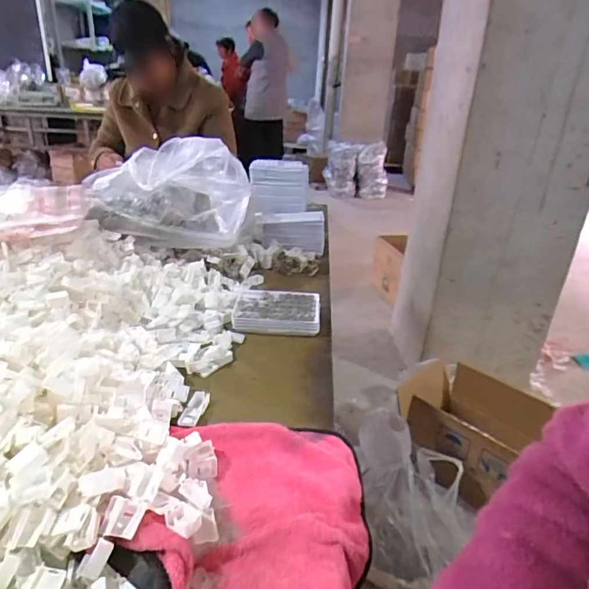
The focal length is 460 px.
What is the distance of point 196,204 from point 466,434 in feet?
2.776

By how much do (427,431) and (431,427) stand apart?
1.5cm

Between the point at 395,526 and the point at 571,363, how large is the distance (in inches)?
53.96

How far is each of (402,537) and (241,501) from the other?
79.9cm

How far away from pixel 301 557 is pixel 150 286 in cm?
46.4

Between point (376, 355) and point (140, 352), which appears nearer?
point (140, 352)

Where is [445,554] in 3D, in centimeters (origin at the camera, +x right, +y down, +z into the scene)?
(34.4, 59.1, 103.5)

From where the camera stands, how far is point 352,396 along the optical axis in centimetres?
168.9

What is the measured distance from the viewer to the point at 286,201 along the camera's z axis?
3.510ft

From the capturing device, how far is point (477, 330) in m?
1.654

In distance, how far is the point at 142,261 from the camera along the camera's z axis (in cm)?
75.9

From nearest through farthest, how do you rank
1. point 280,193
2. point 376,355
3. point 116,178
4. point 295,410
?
point 295,410 → point 116,178 → point 280,193 → point 376,355

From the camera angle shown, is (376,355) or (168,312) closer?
(168,312)

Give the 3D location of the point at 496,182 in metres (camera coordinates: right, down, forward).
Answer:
(0.653, -0.362, 1.472)

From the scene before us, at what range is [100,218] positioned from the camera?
780 mm

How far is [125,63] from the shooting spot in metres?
1.200

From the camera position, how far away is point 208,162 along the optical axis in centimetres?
72.2

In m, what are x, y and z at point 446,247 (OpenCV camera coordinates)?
(0.497, -0.155, 1.488)

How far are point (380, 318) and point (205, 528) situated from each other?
1949mm

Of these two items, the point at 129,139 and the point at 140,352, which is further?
the point at 129,139

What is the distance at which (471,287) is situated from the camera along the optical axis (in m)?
1.539

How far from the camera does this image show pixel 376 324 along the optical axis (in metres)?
2.210

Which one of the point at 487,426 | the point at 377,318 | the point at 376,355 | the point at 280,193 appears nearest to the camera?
the point at 280,193
